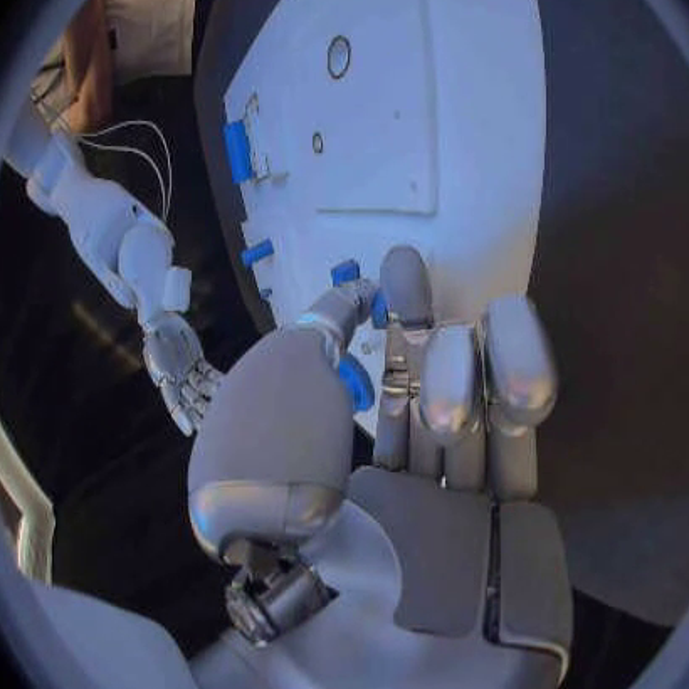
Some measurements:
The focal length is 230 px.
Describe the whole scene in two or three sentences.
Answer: A large grey robotic hand fills the lower part of the view, with its fingers over a pale surface that holds several blue pieces and has round ring-like features. A second, white robot arm with a metallic hand hangs on the left over a dark floor. Part of a person seems to be visible in the upper left corner.
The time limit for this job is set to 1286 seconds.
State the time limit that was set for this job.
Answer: The time limit is 1286 seconds.
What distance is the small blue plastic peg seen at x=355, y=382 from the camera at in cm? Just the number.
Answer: 22.8
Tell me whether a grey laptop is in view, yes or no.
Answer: No, there is no grey laptop in view.
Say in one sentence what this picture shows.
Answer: A grey robotic hand reaches over a pale board with blue parts on it, while another robot arm and hand are visible to the left.
